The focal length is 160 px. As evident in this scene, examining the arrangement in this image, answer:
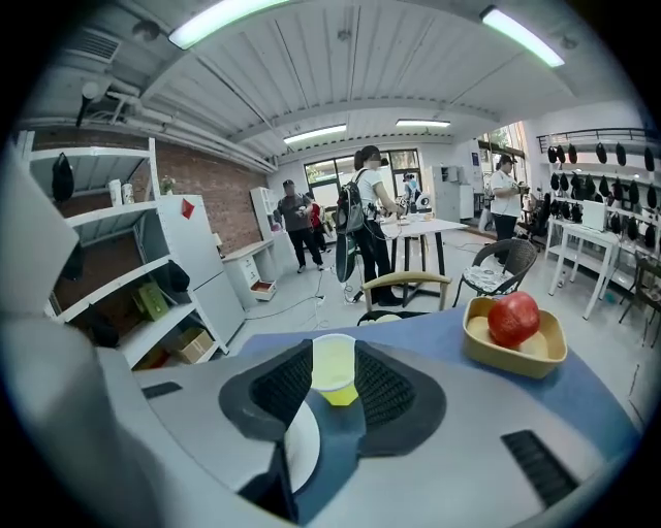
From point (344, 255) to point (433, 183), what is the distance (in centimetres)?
423.4

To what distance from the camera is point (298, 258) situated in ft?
9.822

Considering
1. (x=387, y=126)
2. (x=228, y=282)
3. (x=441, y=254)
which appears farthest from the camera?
(x=387, y=126)

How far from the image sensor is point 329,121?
257.2 cm

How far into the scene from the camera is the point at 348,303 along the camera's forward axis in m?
1.751

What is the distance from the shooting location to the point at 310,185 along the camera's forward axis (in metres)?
4.430

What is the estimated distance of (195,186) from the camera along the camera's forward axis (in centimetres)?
169.6

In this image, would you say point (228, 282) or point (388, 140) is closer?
point (228, 282)

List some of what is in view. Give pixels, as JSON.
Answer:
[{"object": "cup", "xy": [334, 368]}]

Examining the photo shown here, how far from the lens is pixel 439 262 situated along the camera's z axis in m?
1.326

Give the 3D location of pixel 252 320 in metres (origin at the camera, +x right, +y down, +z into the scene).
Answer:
(-0.999, 0.675, 1.759)

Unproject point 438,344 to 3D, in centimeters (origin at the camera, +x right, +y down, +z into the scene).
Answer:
(18.3, 13.8, 22.4)

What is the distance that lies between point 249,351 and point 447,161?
20.481 feet

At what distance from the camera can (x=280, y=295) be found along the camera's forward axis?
88.66 inches

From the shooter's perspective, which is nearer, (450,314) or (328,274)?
(450,314)

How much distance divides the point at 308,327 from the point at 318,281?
1039 mm

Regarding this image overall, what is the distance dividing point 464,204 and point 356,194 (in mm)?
4823

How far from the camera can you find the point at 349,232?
127.6 cm
